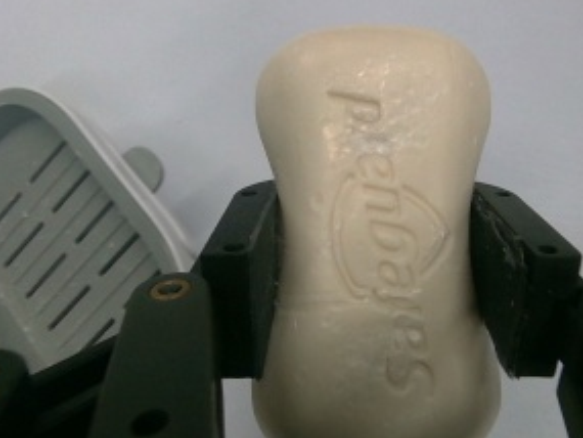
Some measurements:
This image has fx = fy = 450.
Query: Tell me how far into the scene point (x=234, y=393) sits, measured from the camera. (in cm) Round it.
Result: 19
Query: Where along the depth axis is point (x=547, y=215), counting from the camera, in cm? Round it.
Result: 19
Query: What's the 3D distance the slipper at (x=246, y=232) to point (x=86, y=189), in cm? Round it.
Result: not in the image
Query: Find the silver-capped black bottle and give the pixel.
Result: not in frame
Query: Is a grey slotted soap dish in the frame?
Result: yes
